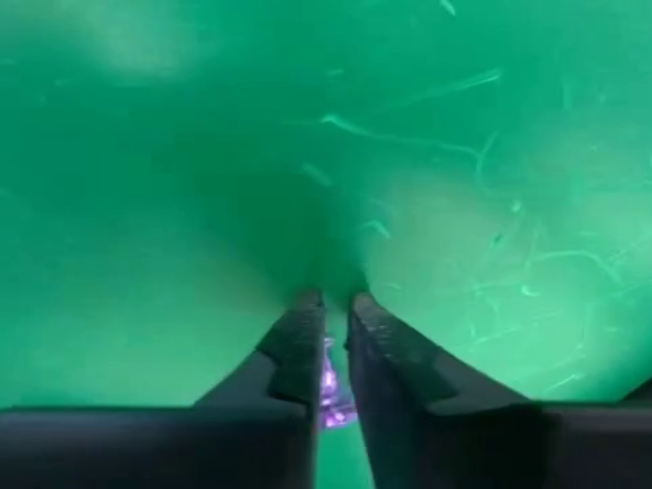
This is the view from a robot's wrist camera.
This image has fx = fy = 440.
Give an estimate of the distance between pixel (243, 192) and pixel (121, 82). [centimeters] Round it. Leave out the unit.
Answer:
3
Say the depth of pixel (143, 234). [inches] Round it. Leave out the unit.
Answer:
3
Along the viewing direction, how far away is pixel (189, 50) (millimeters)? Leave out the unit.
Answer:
66
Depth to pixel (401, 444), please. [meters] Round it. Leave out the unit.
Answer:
0.07
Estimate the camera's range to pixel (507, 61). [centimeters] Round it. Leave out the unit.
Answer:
8
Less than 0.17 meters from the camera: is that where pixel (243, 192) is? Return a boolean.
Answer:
True
